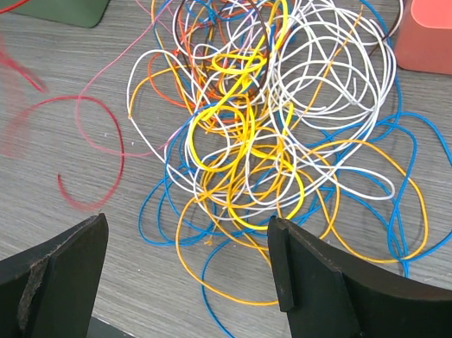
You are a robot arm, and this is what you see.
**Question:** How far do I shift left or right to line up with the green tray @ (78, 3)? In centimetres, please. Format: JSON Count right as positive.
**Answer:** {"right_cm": -11.9}

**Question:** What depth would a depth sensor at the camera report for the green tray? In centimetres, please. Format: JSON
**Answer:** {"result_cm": 34.8}

